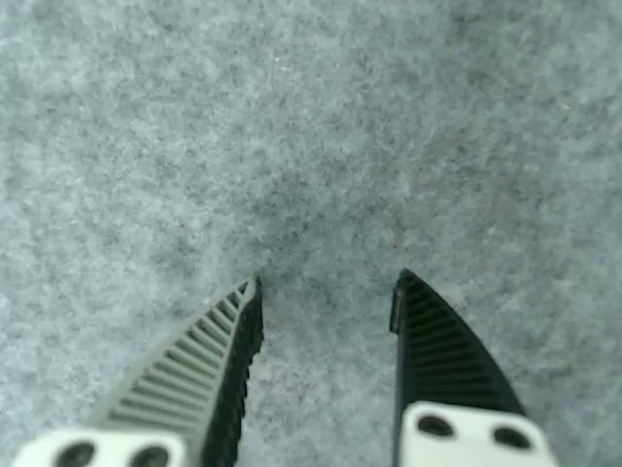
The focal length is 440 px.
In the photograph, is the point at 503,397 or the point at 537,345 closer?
the point at 503,397

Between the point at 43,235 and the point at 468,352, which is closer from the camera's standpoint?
the point at 468,352

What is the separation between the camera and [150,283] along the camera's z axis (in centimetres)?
11.7

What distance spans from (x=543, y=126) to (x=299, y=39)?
64mm

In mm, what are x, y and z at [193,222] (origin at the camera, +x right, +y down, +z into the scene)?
(-30, -4, 113)

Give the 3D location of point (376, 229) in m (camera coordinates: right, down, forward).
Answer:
(0.017, -0.002, 0.115)

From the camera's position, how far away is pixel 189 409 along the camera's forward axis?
0.078 m

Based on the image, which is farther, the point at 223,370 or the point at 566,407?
the point at 566,407

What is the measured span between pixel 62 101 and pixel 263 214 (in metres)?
0.054

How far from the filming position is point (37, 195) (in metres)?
0.110

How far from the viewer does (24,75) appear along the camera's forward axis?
0.338 ft

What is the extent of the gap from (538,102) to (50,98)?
0.387 ft

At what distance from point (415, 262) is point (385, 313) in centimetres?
1.7

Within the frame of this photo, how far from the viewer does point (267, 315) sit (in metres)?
0.120

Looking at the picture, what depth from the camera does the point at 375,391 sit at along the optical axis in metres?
0.127

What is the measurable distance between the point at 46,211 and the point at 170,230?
0.102 ft

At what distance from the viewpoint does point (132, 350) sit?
0.121m

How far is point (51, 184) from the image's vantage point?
0.359 feet

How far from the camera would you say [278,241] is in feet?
0.377

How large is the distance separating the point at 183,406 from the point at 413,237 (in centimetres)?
6.9

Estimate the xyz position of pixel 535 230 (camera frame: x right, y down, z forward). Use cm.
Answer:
(5.9, -0.2, 11.6)
